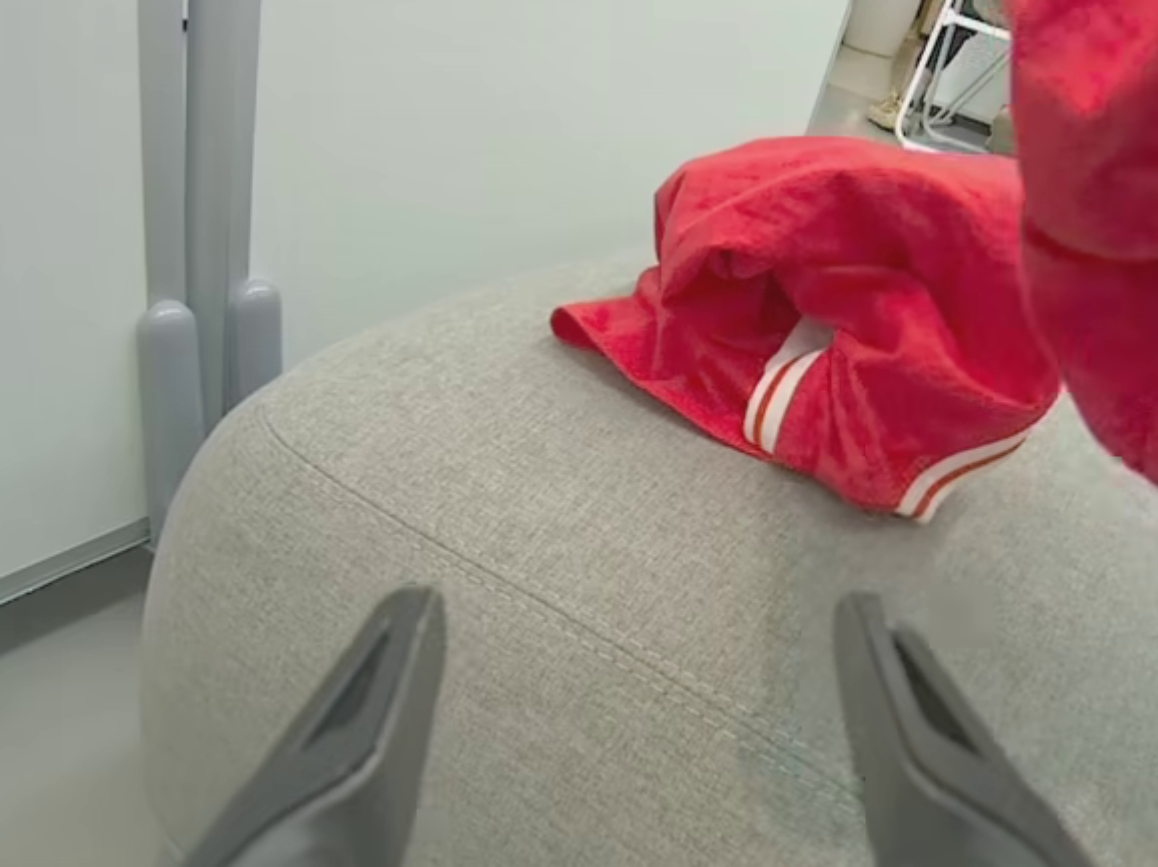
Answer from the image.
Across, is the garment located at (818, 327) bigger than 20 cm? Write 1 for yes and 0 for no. 0
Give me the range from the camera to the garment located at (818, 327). About 36.2 cm
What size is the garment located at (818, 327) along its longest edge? About 16.2 cm
